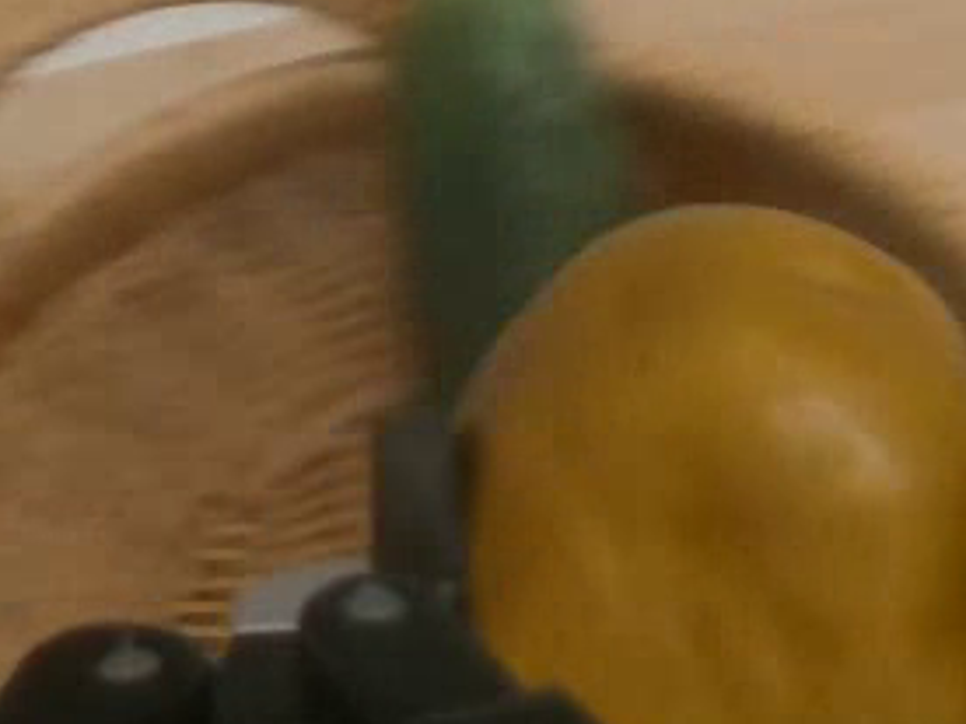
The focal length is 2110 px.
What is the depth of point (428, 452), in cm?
17.5
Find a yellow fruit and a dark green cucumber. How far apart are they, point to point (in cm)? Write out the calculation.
Yellow fruit: at (736, 536), depth ≈ 16.3 cm
Dark green cucumber: at (512, 138), depth ≈ 31.7 cm
Offset across the image ≈ 3.2 cm
Depth offset = 31.7 − 16.3 = 15.4 cm
Total distance = √(offset across the image² + depth offset²) = √(3.2² + 15.4²) = 15.7 cm
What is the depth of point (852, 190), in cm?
33.0
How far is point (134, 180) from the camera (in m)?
0.373
